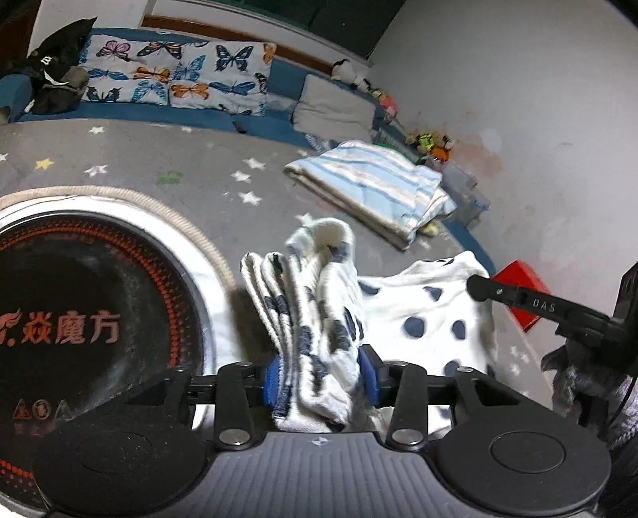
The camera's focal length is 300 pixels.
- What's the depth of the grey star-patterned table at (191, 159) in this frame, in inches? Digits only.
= 12.6
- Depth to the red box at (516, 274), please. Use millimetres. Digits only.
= 1188
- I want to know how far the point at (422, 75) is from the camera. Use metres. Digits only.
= 1.876
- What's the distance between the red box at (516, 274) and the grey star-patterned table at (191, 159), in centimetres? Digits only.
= 139.4
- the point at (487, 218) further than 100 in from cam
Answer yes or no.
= no
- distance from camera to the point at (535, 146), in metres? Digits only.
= 1.283
